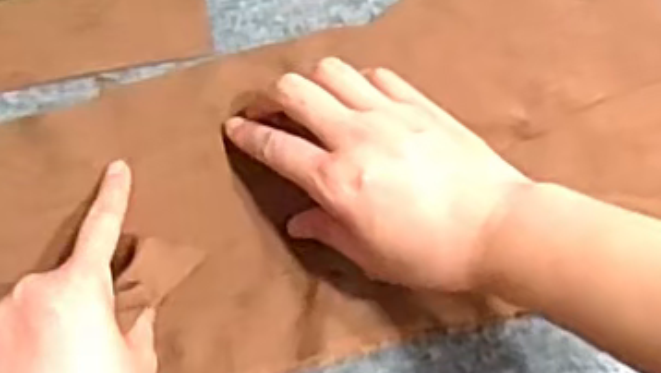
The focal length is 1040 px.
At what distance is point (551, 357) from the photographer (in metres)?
0.546

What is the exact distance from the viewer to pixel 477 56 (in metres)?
0.544

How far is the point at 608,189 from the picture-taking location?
0.549 meters

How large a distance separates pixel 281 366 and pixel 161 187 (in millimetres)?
111

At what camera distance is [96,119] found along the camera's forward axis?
0.542 metres

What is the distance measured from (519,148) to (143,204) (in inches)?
7.85

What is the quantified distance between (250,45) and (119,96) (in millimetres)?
74

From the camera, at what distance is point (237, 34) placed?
1.808ft

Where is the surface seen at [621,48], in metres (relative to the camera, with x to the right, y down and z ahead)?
(0.156, -0.074, 0.552)

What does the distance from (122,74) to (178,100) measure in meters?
0.034

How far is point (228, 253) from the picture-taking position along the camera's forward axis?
537 millimetres

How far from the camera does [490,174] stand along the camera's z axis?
0.479m

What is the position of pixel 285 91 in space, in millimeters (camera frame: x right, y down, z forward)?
(-22, -46, 497)

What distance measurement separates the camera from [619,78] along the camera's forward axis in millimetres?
549

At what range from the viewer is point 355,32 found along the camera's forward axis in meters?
0.541

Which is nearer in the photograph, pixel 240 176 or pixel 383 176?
pixel 383 176

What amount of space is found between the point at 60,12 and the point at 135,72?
0.053 meters

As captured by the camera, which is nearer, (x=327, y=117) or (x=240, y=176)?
(x=327, y=117)

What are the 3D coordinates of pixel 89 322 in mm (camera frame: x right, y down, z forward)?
(-107, 60, 468)

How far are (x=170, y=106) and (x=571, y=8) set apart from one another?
0.721 feet
